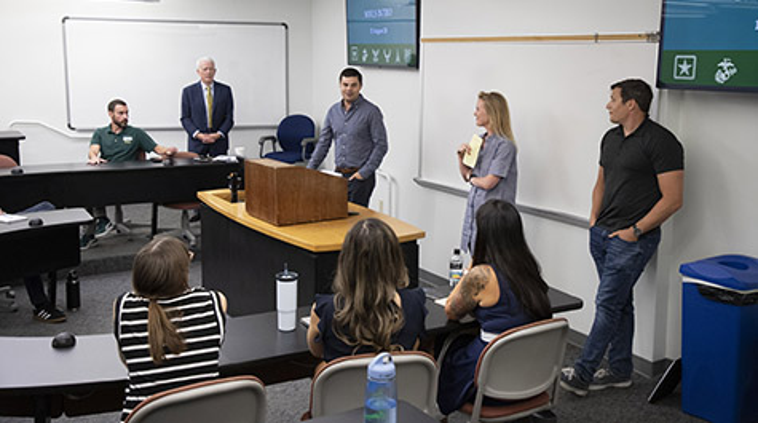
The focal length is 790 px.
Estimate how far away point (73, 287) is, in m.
5.629
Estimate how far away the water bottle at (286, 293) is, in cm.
306.4
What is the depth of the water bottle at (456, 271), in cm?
390.5
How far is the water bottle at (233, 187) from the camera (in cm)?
535.5
